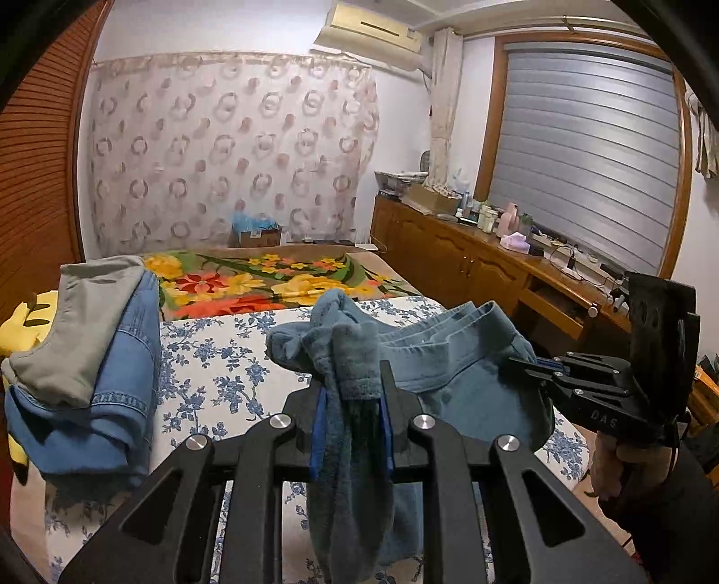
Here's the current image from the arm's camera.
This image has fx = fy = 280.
Would you say the point at (400,248) or the point at (233,259) is farther from the camera?
=> the point at (400,248)
What's the length of the vector from the point at (400,248) to the point at (416,232)? Round it. Spell it out.
=> twenty-one centimetres
Depth reading at the point at (305,214)? Round it. Spell it out.
=> two hundred four centimetres
Determine the distance from the point at (233,259) to the point at (224,188). Round it. Spell it out.
=> eighty-two centimetres
What is the depth value of the point at (224,188)? Round it. Spell it out.
=> one hundred seventy centimetres
What depth does the camera see the point at (299,199) at? Round it. Spell it out.
=> one hundred ninety-seven centimetres
is the point at (416,232) further away than 400 centimetres from cam
=> no
How far does the point at (431,175) lie from the point of view of this shot? Round it. Spell it out.
=> one hundred ninety-five centimetres
